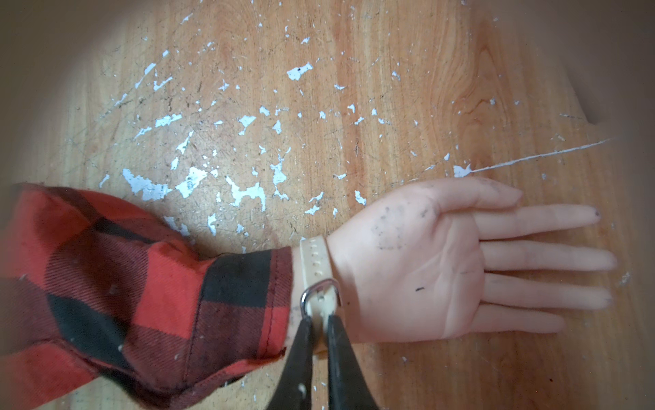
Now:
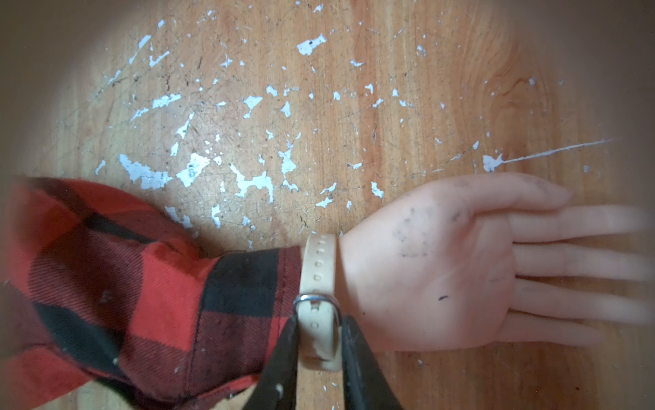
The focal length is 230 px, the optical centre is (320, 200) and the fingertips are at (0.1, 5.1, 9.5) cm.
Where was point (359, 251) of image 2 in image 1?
[343, 246]
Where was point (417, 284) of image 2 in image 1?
[394, 275]
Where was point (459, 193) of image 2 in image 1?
[425, 193]
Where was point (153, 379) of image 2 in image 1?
[154, 365]
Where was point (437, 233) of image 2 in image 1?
[409, 228]
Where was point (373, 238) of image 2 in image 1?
[355, 234]
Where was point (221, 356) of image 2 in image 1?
[218, 343]
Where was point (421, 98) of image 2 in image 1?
[397, 117]
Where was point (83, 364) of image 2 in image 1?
[88, 355]
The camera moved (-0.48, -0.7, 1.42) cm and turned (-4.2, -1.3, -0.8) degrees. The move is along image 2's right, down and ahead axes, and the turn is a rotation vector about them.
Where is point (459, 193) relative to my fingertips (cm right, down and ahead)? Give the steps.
In image 1: (425, 193)
Lens distortion: small
Corrected for the turn = (425, 193) rotated by (4.2, 1.3, 0.8) degrees = (432, 177)
Parallax in x = 432 - 459 = -27 px
Pixels from centre = 432 - 320 = 112 px
Depth = (focal length * move right - pixels from centre * move ahead) / parallax = (230 * (-0.48) - 112 * 1.42) / (-27) = (-110.4 - 159.04) / (-27) = -269.44 / (-27) = 10.0 cm
Right of the camera = (x - centre x) * depth / focal length = (459 - 320) * 10.0 / 230 = 6.0 cm
Down from the camera = (y - centre y) * depth / focal length = (193 - 200) * 10.0 / 230 = -0.3 cm
Offset = (right, down, depth) - fingertips = (6.0, -0.3, 10.0) - (0.1, 5.1, 9.5) = (5.9, -5.4, 0.5) cm
Between the fingers? no
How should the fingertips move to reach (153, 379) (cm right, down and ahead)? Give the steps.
In image 1: (154, 365)
Lens distortion: small
Corrected for the turn = (154, 365) rotated by (4.2, 1.3, 0.8) degrees = (167, 336)
Parallax in y = 336 - 379 = -43 px
Pixels from centre = 336 - 200 = 136 px
Depth = (focal length * move down - pixels from centre * move ahead) / parallax = (230 * (-0.7) - 136 * 1.42) / (-43) = (-161 - 193.12) / (-43) = -354.12 / (-43) = 8.2 cm
Right of the camera ≈ -6.0 cm
Down from the camera ≈ 6.0 cm
Offset = (right, down, depth) - fingertips = (-6.0, 6.0, 8.2) - (0.1, 5.1, 9.5) = (-6.1, 0.9, -1.3) cm
Between the fingers? no
